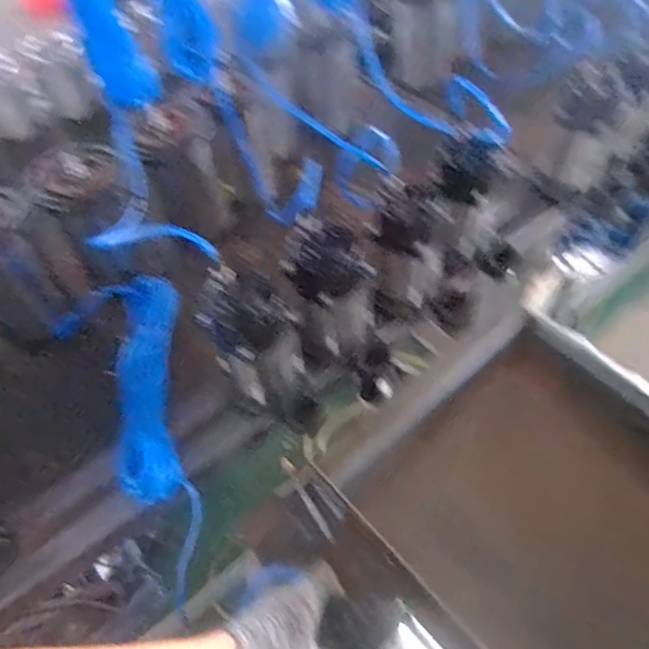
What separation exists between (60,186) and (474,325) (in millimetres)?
628

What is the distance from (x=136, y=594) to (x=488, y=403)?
2.890ft

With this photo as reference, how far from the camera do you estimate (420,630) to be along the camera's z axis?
1.709 feet

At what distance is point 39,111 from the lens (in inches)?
47.79

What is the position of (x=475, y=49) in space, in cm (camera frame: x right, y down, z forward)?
(30.2, -54.5, 111.8)

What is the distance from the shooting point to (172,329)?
2.734ft

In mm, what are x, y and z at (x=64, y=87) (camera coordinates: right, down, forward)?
(-552, -503, 1216)

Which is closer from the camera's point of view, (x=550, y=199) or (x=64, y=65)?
(x=550, y=199)

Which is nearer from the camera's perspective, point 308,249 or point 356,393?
point 308,249

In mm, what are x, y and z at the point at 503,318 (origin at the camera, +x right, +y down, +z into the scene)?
(276, -8, 842)

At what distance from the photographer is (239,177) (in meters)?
0.98

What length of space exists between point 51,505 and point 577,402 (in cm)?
79.0

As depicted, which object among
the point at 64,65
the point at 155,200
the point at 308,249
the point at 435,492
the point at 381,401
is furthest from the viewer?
the point at 64,65

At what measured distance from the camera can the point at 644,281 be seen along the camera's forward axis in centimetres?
176.9

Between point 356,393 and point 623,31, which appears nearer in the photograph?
point 356,393

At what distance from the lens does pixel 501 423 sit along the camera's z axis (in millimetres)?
950

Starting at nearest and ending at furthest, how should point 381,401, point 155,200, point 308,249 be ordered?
point 308,249
point 381,401
point 155,200

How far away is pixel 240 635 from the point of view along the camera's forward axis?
465mm

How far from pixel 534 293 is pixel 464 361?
34.2 cm

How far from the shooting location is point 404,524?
0.97 metres

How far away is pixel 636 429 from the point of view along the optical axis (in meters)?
0.84

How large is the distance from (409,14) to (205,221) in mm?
608

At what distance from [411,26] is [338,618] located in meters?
1.10
